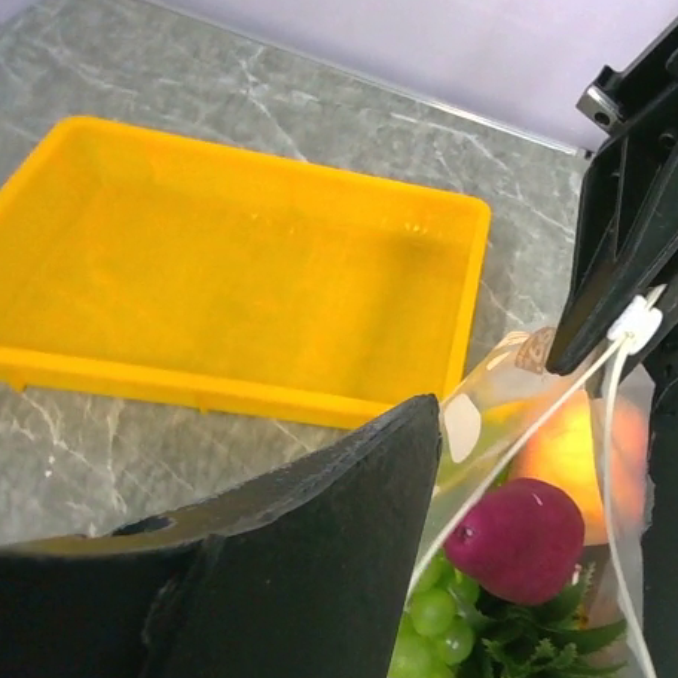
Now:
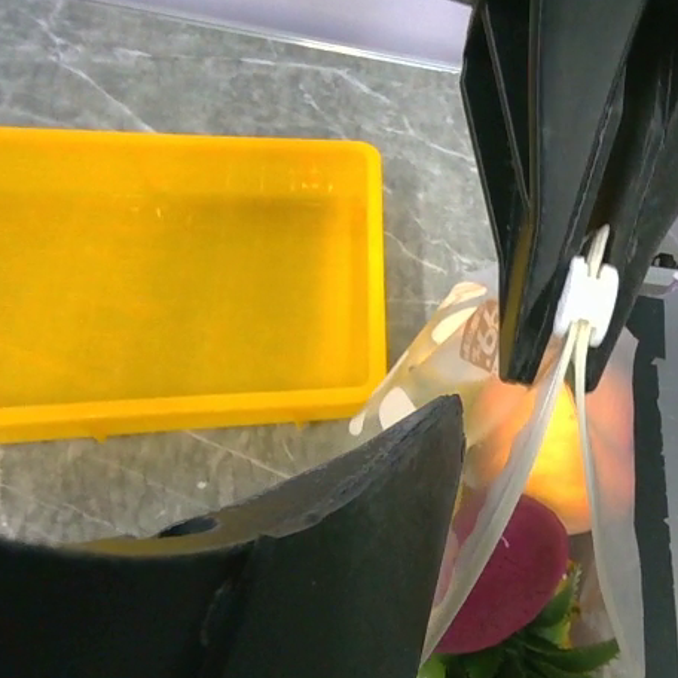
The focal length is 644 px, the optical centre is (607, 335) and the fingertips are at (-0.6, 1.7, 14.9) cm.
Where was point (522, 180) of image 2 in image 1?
[615, 243]
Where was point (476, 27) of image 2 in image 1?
[613, 148]
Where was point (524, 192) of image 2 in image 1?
[613, 251]
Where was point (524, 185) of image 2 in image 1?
[616, 246]
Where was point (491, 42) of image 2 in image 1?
[623, 160]
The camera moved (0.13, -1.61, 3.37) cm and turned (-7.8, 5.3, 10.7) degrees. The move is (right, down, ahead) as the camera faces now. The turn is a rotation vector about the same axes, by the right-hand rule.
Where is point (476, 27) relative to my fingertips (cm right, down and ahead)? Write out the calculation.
Same point in image 1: (613, 148)
Lens distortion: small
With the camera's turn undone = (613, 148) rotated by (7.8, -5.3, -10.7) degrees = (507, 55)
Shift in x = 507 - 476 = 31 px
Pixels from centre = 507 - 607 = -100 px
Depth = (focal length * move right - pixels from centre * move ahead) / shift = (644 * 0.13 - (-100) * 3.37) / 31 = (83.72 - (-337)) / 31 = 420.72 / 31 = 13.6 cm
Right of the camera = (x - centre x) * depth / focal length = (476 - 607) * 13.6 / 644 = -2.8 cm
Down from the camera = (y - centre y) * depth / focal length = (27 - 335) * 13.6 / 644 = -6.5 cm
From the fingertips = (right, down, depth) - fingertips = (-2.8, -6.5, 13.6) - (-0.6, 1.7, 14.9) = (-2.2, -8.2, -1.3) cm
Would the fingertips close on that exact spot? no
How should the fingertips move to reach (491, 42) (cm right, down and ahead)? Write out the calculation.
Same point in image 1: (623, 160)
Lens distortion: small
With the camera's turn undone = (623, 160) rotated by (7.8, -5.3, -10.7) degrees = (520, 67)
Shift in x = 520 - 491 = 29 px
Pixels from centre = 520 - 607 = -87 px
Depth = (focal length * move right - pixels from centre * move ahead) / shift = (644 * 0.13 - (-87) * 3.37) / 29 = (83.72 - (-293.19)) / 29 = 376.91 / 29 = 13.0 cm
Right of the camera = (x - centre x) * depth / focal length = (491 - 607) * 13.0 / 644 = -2.3 cm
Down from the camera = (y - centre y) * depth / focal length = (42 - 335) * 13.0 / 644 = -5.9 cm
From the fingertips = (right, down, depth) - fingertips = (-2.3, -5.9, 13.0) - (-0.6, 1.7, 14.9) = (-1.7, -7.6, -1.9) cm
Would the fingertips close on that exact spot? no
